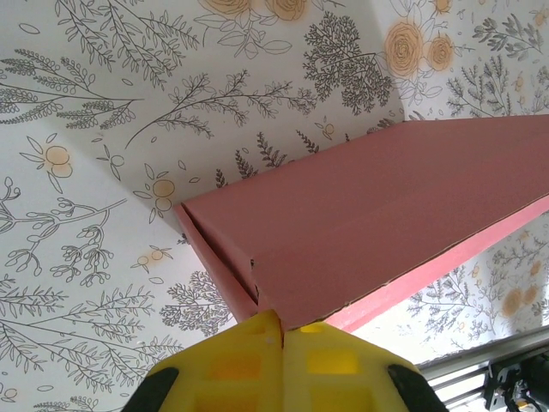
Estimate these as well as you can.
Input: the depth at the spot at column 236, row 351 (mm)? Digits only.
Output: 72
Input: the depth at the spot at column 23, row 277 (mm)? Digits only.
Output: 184
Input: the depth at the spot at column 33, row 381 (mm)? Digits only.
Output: 199
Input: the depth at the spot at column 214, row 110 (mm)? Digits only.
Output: 209
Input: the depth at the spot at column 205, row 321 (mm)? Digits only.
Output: 240
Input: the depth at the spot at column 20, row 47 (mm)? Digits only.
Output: 162
